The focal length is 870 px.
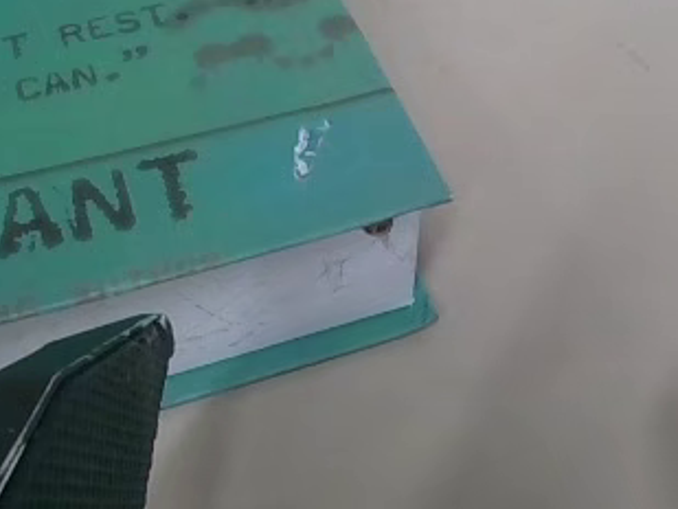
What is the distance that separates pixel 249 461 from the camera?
0.433 ft

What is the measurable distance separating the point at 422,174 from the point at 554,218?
44 millimetres

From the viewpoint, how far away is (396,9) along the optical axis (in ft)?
0.684

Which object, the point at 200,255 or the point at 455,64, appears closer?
the point at 200,255

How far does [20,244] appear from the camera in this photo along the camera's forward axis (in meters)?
0.121

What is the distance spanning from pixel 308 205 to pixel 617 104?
90mm

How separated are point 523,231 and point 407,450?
1.98 inches

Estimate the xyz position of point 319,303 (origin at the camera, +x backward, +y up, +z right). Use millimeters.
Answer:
(-137, -8, -3)

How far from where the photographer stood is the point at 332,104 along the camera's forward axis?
138mm

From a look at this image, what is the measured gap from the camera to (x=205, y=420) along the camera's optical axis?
0.137 meters

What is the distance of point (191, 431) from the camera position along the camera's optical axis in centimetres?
13.6

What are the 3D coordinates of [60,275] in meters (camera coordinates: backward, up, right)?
(-0.117, -0.003, -0.037)

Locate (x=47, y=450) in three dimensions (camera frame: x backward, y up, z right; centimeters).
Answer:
(-7.1, -1.6, -2.3)

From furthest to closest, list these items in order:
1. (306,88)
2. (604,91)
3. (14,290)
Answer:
(604,91), (306,88), (14,290)

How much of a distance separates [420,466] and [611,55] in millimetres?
112

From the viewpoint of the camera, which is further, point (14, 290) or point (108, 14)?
point (108, 14)

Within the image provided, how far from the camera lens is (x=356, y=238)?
0.126 meters

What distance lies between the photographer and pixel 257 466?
13.2cm

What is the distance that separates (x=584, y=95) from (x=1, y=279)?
0.410 ft

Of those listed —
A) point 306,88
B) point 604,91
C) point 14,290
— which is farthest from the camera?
point 604,91

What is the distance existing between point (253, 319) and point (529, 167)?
0.069 m

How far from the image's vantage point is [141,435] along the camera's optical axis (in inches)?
3.67
